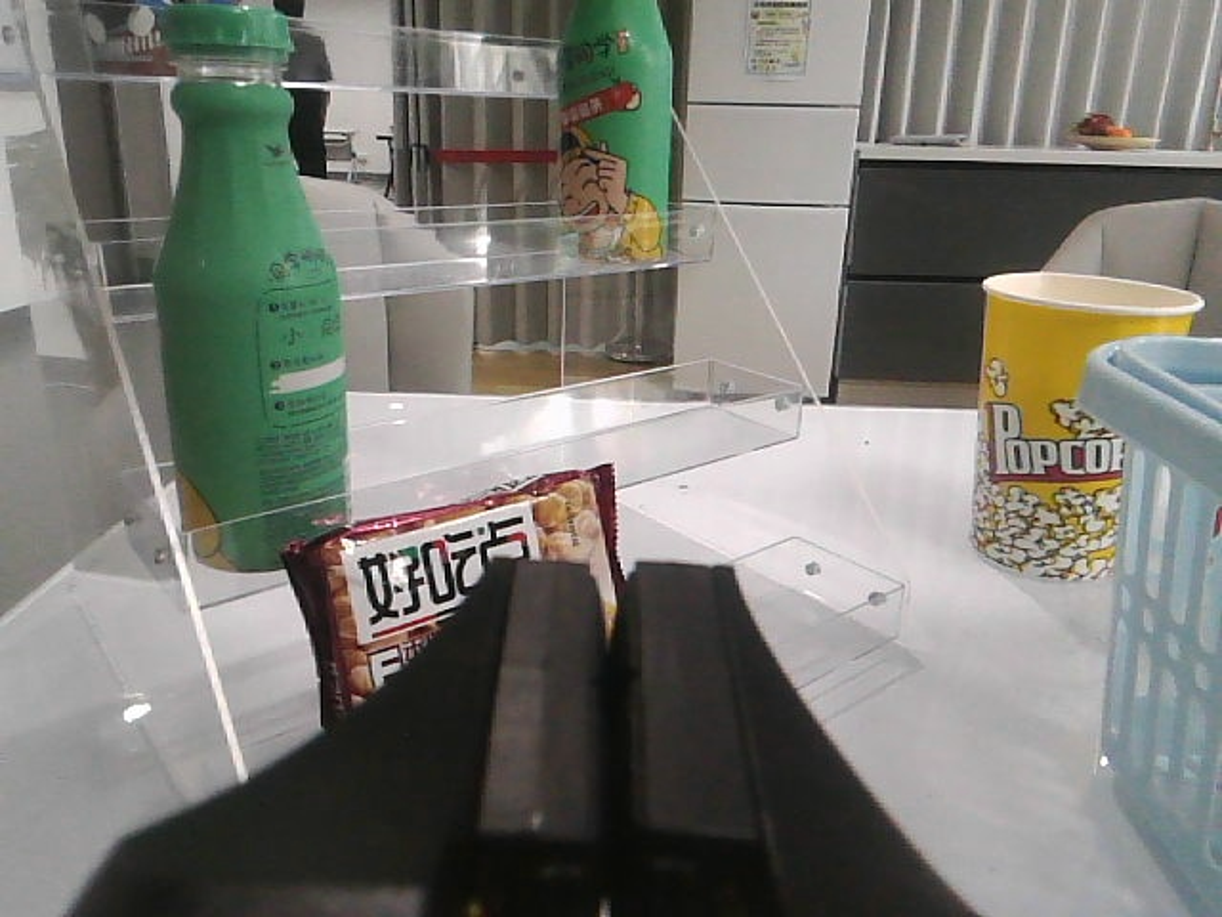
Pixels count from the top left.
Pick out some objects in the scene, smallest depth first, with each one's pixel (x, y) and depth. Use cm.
light blue plastic basket: [1161, 394]; 32.1 cm
green bottle: [245, 279]; 33.3 cm
brown snack bag: [373, 593]; 33.5 cm
green bottle: [615, 92]; 50.8 cm
yellow popcorn bucket: [1049, 476]; 56.9 cm
beige chair: [1177, 243]; 165.7 cm

